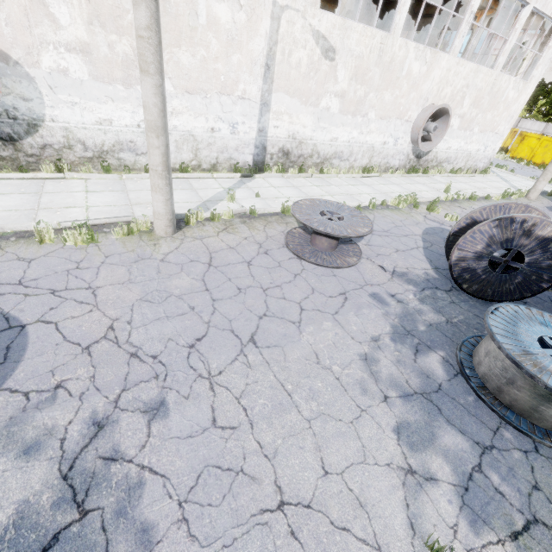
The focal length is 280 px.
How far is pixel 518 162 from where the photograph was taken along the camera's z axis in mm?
27859

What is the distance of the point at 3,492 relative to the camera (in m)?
2.57

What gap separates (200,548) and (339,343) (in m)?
3.11

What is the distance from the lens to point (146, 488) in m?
2.75

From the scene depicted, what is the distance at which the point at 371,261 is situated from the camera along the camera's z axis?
7.12m

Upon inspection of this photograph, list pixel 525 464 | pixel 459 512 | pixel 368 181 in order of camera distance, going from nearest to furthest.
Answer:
pixel 459 512 < pixel 525 464 < pixel 368 181

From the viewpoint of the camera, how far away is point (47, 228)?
18.4ft

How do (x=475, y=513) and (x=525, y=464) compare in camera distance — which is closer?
(x=475, y=513)

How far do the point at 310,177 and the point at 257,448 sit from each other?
11.3 meters

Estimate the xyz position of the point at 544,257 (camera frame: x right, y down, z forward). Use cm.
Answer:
(546, -38, 561)

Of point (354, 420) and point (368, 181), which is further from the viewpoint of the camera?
point (368, 181)

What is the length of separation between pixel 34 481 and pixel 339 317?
14.8 feet

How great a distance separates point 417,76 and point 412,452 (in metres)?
15.4

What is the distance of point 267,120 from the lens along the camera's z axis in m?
10.6

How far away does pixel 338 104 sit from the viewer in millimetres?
11633

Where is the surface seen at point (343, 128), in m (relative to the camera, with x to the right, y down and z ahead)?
(3.05, -6.66, 12.42)

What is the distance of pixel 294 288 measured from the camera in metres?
5.72

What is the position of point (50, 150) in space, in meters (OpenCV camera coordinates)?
(-6.66, -3.70, 8.15)

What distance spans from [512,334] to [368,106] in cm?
1177

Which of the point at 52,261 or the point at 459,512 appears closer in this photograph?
the point at 459,512

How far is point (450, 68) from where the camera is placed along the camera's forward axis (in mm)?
13289

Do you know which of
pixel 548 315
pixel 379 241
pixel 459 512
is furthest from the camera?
pixel 379 241

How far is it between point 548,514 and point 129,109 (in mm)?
12106
